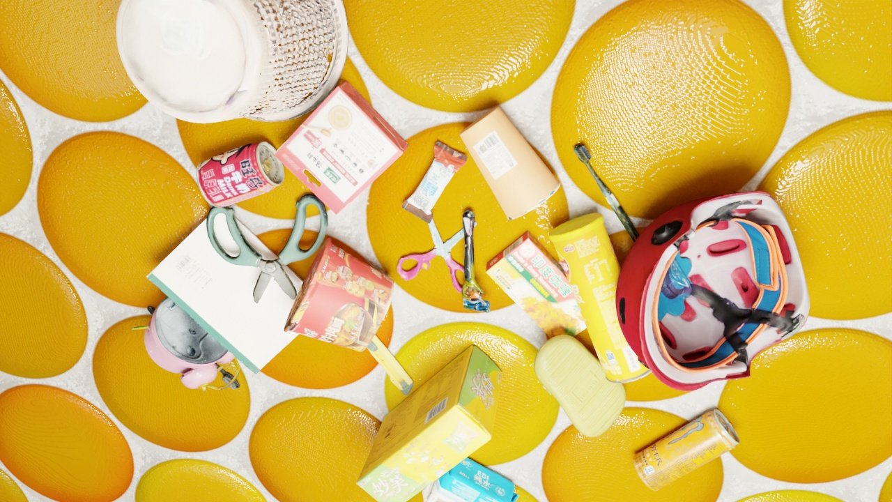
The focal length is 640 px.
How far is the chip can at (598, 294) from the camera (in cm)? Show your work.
Opposite edges: (572, 218), (638, 379)
Actual size across the view ≈ 22.3 cm
Apparent size = √((638 - 572)² + (379 - 218)²) = 174 px
Distance from the camera = focal length · actual size / apparent size = 640 · 22.3 / 174 = 82.0 cm
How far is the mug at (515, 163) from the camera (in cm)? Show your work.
Opposite edges: (477, 120), (537, 206)
Actual size across the view ≈ 12.9 cm
Apparent size = √((537 - 477)² + (206 - 120)²) = 105 px
Distance from the camera = focal length · actual size / apparent size = 640 · 12.9 / 105 = 78.6 cm
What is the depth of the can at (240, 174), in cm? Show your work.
Opposite edges: (200, 190), (281, 162)
Actual size across the view ≈ 11.3 cm
Apparent size = √((281 - 200)² + (190 - 162)²) = 86 px
Distance from the camera = focal length · actual size / apparent size = 640 · 11.3 / 86 = 84.1 cm
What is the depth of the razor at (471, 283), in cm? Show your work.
Opposite edges: (464, 210), (482, 312)
Actual size across the view ≈ 13.8 cm
Apparent size = √((482 - 464)² + (312 - 210)²) = 104 px
Distance from the camera = focal length · actual size / apparent size = 640 · 13.8 / 104 = 84.9 cm
